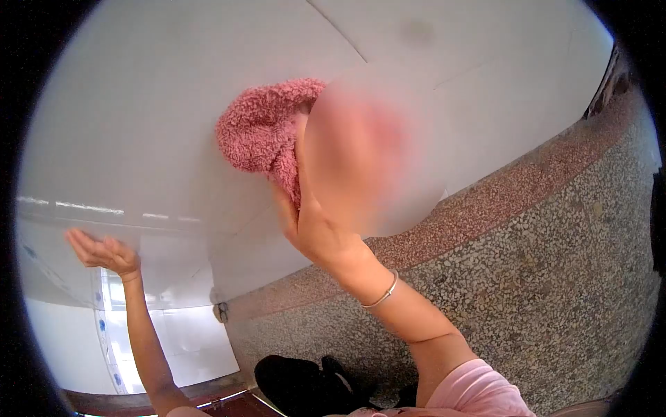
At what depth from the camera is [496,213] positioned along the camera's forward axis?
1.560 feet

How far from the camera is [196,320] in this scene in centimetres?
115.2

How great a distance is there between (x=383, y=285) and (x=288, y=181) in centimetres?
15.7

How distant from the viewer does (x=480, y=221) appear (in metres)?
0.503

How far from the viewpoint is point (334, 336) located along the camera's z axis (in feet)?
2.385

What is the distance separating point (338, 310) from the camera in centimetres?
72.9

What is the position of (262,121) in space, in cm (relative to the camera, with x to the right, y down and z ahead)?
(-5.2, -6.5, 12.3)

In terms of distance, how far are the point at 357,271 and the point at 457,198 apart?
46.5 cm

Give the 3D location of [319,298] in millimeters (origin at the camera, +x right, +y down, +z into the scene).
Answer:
(-86, 295, 780)

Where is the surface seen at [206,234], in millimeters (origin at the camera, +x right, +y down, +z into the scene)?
(-914, 84, 1233)

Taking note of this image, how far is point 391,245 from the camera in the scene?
647 mm

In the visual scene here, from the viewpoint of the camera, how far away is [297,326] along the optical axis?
2.741 ft

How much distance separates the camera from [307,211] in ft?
0.566

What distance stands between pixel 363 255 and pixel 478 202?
46.5 centimetres

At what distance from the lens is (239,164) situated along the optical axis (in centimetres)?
13.6
